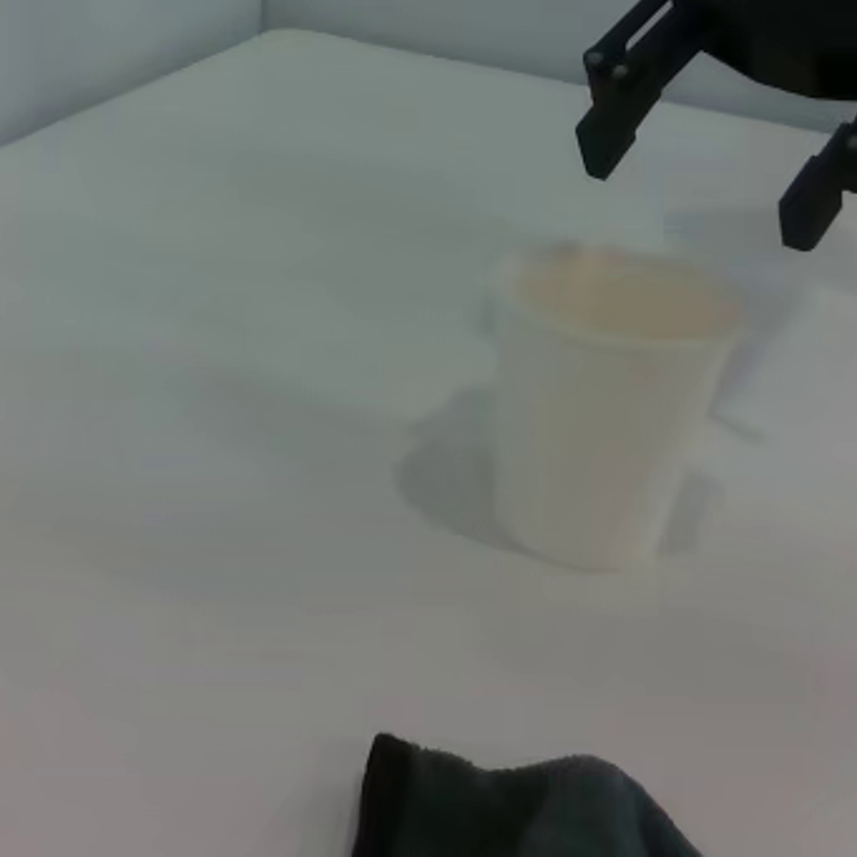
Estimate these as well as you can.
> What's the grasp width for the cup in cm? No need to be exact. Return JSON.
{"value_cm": 6}
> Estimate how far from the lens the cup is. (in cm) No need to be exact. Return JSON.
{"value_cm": 44}
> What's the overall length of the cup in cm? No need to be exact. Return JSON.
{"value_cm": 10}
